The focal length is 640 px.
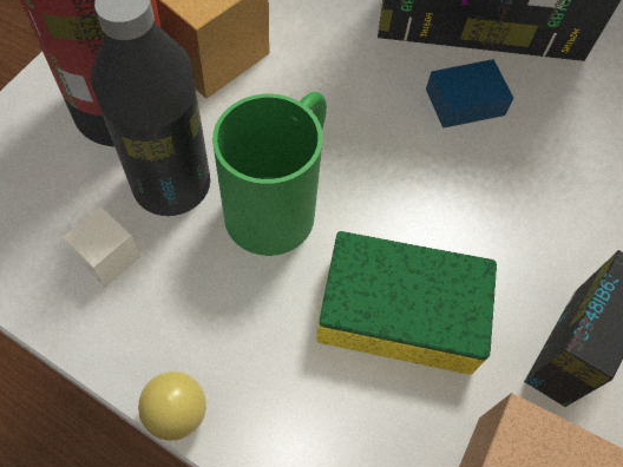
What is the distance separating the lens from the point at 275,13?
1.938 feet

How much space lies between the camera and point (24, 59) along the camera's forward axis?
1.426 metres

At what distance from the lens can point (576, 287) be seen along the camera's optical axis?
47.4cm

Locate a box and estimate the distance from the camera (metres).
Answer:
[595, 329], 0.386 metres

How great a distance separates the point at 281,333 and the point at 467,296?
0.127 metres

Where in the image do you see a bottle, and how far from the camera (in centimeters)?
[149, 104], 37.5 centimeters

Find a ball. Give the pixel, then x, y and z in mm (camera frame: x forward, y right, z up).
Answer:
(172,406), at (377, -83, -104)

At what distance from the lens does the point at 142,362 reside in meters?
0.431

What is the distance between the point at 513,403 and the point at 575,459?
0.132ft

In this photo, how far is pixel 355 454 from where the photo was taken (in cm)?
41.0

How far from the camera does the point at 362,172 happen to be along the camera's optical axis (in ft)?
1.681

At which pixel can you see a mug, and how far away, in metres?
(269,152), 0.473 metres

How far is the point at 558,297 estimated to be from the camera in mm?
470

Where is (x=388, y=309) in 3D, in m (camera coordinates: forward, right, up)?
(0.416, 0.049, -0.049)

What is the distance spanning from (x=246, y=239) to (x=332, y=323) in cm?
9.4

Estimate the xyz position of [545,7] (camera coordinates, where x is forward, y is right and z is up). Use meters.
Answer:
(0.532, 0.183, 0.178)

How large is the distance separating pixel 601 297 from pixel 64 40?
0.371 metres

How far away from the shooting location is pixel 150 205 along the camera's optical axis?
476mm
